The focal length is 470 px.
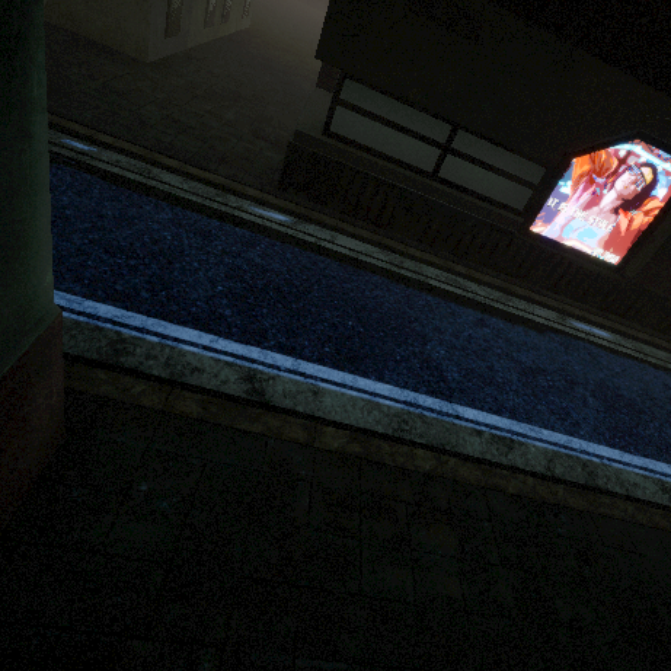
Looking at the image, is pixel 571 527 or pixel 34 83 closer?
pixel 34 83

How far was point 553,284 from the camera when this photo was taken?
8.80m

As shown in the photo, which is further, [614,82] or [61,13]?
[61,13]

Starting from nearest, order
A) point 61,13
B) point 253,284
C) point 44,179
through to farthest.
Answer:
point 44,179 → point 253,284 → point 61,13

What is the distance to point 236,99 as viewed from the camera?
11.5 meters

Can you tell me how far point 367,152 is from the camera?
26.1ft

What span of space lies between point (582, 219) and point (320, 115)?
510 centimetres

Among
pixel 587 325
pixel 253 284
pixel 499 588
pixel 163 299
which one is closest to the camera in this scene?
pixel 499 588

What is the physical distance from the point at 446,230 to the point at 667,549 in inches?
230

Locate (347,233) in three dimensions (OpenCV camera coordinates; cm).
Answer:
(21, -168, 786)

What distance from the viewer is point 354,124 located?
7805 mm

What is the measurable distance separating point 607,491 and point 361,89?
21.9 feet

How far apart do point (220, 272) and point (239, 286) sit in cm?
29

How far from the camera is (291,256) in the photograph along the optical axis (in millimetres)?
6545

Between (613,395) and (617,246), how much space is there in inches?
129

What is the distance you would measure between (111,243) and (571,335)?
698 centimetres

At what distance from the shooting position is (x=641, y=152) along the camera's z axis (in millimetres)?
7390

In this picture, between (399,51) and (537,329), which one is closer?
(399,51)

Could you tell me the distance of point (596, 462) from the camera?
514 centimetres

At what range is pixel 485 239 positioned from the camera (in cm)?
836

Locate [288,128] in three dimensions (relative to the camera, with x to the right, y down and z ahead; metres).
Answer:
(-1.03, -4.72, 11.16)

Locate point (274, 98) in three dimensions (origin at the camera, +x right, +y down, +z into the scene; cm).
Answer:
(-156, -622, 1290)

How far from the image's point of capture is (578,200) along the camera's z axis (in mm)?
7894
